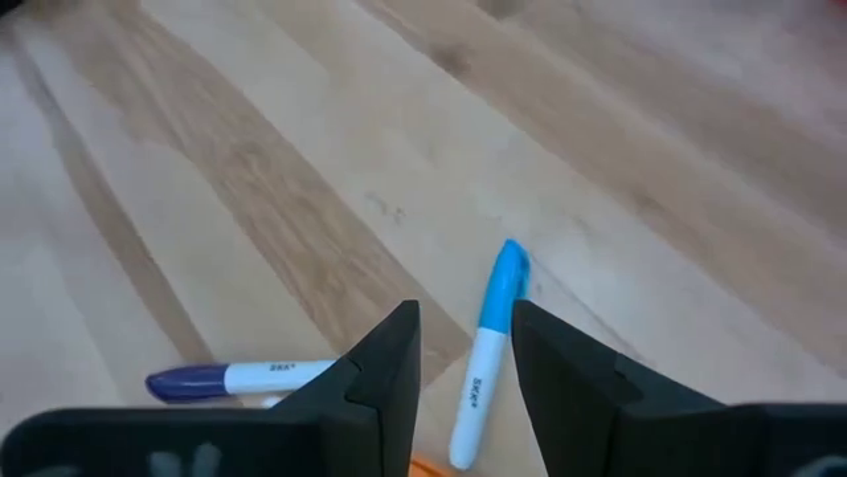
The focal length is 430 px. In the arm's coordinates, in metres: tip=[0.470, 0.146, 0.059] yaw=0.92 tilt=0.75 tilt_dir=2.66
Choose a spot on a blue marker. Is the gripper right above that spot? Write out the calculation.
Blue marker: at (510, 273)
Spot straight below the gripper: (476, 346)
Offset right in the picture ≈ 0.015 m
Offset up in the picture ≈ 0.029 m
Picture right, in the arm's axes = (cos(yaw), sin(yaw)) = (cos(0.92), sin(0.92)) = (0.606, 0.796)
Picture up, in the arm's axes = (-sin(yaw), cos(yaw)) = (-0.796, 0.606)
Move = offset right × picture right + offset up × picture up = 0.015 × (0.606, 0.796) + 0.029 × (-0.796, 0.606) = (-0.014, 0.030) m
Target = tip + move = (0.470, 0.146) + (-0.014, 0.030) = (0.456, 0.176) m
Length of the move = √((-0.014)² + 0.030²) = 0.033 m
Lined up (within 0.02 m)? 0.033 ≥ 0.02, so no
